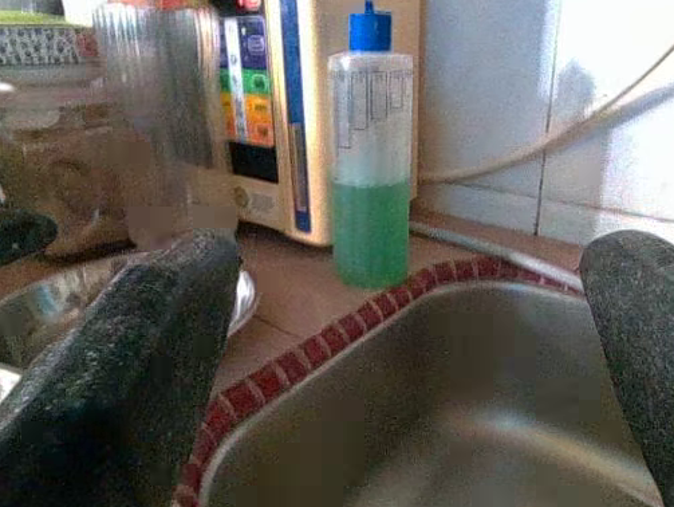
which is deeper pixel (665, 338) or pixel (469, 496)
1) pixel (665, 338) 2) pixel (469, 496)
2)
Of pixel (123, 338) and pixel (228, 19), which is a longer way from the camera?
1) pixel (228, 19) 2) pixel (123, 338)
1)
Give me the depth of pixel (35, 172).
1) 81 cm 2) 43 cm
2)
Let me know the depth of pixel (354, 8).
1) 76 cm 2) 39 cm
2)
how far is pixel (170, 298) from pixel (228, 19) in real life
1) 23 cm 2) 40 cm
2)
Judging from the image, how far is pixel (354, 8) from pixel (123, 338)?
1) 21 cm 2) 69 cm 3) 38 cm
3)
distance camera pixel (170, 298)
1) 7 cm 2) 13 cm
1)
